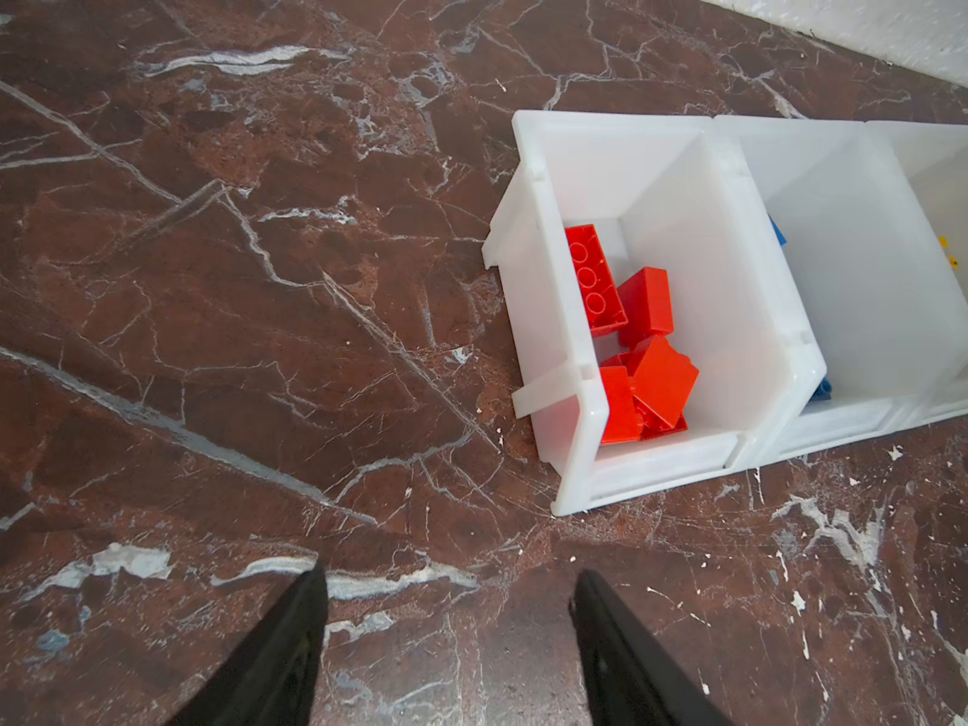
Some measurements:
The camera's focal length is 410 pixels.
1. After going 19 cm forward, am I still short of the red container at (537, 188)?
No
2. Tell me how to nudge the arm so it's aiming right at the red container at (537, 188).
Right: 4.3 cm / up: 6.9 cm
